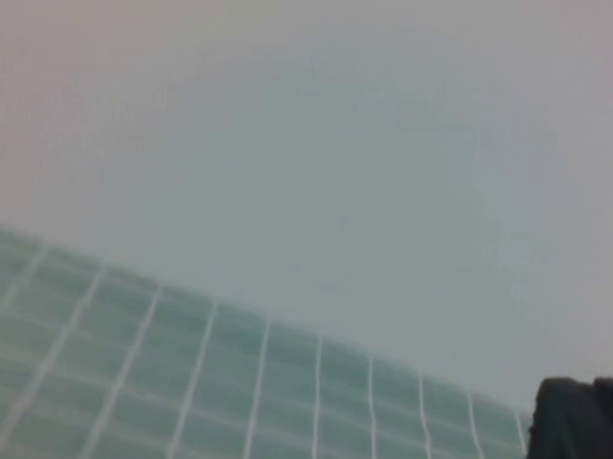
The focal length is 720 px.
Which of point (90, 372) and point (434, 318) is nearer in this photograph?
point (90, 372)

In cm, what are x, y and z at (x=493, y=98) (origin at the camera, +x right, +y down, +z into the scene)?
(12.7, -8.9, 49.6)

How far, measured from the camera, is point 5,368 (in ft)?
1.445

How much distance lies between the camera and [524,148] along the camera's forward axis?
1.684 ft

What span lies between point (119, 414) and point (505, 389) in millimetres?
343

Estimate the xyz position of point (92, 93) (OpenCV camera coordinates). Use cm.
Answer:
(-14.6, -9.3, 50.5)

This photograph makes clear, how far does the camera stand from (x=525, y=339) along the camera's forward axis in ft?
1.969

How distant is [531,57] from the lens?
1.580ft

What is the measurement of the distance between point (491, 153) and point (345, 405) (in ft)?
0.697

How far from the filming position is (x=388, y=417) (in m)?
0.540

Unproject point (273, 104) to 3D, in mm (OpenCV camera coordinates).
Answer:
(-22, -86, 502)

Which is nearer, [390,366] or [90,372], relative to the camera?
[90,372]

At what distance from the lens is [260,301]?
0.592 metres

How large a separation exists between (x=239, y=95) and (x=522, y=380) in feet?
1.132

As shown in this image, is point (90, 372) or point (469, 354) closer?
point (90, 372)

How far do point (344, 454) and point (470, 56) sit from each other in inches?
10.99

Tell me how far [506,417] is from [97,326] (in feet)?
1.101

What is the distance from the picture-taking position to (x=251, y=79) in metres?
0.494

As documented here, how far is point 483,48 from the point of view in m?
0.479

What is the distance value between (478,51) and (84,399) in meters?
0.334

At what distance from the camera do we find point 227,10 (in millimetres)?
470
